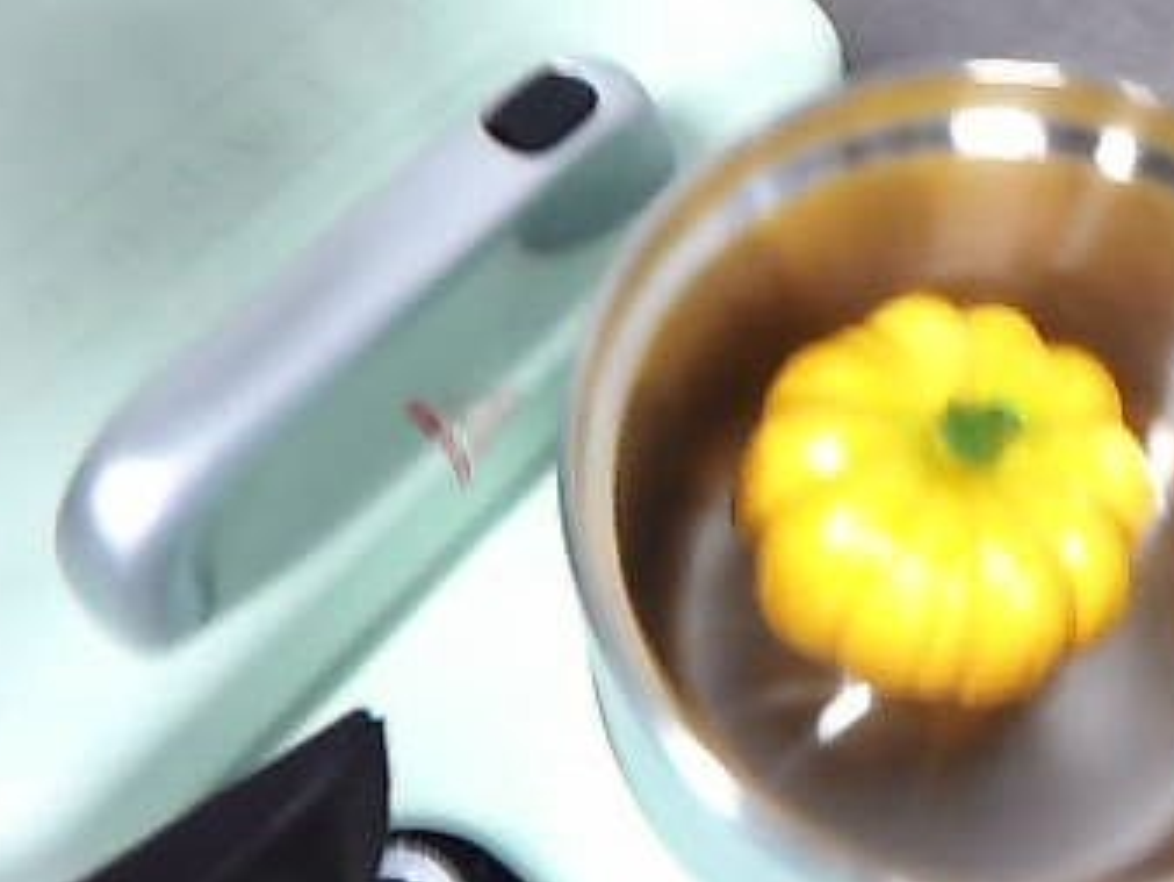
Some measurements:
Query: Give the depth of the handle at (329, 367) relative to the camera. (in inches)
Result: 10.8
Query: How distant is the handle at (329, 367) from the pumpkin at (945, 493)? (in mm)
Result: 113
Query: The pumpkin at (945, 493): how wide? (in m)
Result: 0.079
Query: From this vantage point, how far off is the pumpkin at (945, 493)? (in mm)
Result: 292
